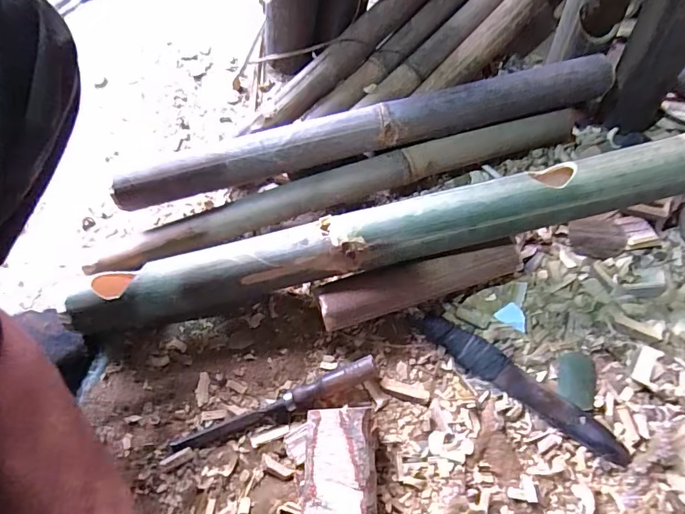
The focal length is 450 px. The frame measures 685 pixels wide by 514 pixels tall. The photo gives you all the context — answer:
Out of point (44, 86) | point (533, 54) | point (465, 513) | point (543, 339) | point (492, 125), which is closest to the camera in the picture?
point (44, 86)

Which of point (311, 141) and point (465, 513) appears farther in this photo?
point (311, 141)

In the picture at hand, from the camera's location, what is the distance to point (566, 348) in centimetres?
52.8

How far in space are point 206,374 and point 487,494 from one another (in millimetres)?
337

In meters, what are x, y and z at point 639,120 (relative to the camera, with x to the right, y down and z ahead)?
(0.424, -0.195, 0.627)

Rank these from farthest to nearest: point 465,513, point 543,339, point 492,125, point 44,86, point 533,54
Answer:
point 533,54
point 492,125
point 543,339
point 465,513
point 44,86

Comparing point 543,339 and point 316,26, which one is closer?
point 543,339

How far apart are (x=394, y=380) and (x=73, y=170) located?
0.55 metres

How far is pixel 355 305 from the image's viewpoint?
51.3 centimetres

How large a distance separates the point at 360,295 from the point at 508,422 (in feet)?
0.71

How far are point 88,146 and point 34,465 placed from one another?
0.57 m

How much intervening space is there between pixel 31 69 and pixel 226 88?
0.37 m

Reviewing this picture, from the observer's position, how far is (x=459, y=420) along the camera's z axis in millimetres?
499

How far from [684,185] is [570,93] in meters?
0.19

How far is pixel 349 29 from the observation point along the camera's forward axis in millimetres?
646

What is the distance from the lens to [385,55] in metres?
0.68

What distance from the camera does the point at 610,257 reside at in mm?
566

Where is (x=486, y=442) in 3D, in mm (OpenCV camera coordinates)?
(156, 201, 485)

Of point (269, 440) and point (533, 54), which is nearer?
point (269, 440)

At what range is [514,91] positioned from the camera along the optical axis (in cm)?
57.0

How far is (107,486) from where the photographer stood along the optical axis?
0.905ft

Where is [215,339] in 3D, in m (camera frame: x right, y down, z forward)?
(-0.152, 0.100, 0.561)

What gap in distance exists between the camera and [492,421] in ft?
1.61
